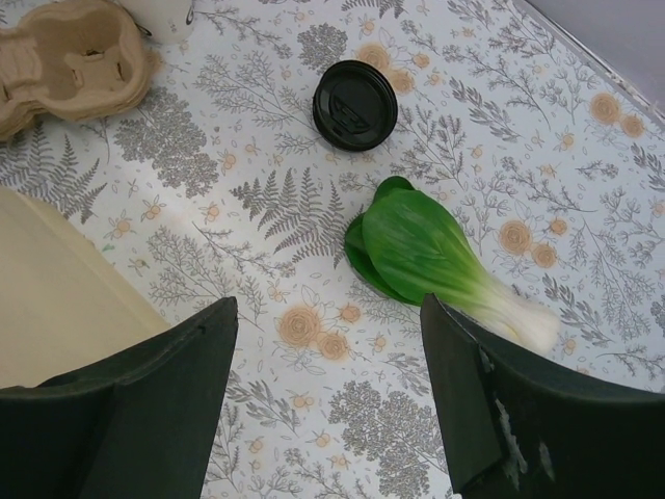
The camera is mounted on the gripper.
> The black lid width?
0.090 m
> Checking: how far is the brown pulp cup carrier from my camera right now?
0.415 m
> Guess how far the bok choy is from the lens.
0.386 m
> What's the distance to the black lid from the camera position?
0.438 m
